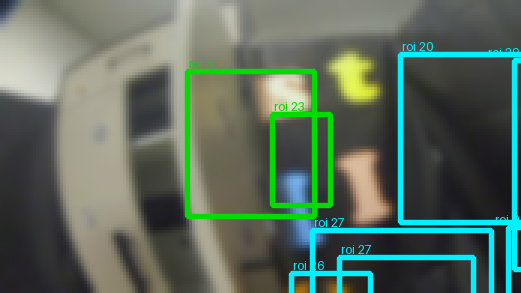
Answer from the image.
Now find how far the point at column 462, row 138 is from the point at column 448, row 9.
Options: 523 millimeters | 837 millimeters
523 millimeters
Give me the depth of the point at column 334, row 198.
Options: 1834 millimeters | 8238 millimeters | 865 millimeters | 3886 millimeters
865 millimeters
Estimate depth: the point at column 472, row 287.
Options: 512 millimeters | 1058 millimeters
512 millimeters
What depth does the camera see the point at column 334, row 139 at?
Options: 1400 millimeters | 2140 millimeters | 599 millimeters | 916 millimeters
916 millimeters
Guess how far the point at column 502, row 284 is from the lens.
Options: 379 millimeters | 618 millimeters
379 millimeters
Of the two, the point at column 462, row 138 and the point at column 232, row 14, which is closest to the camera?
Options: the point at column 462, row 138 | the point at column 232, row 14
the point at column 232, row 14
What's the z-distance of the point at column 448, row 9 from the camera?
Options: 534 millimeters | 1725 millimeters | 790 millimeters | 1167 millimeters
534 millimeters
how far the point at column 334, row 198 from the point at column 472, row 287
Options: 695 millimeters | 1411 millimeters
695 millimeters
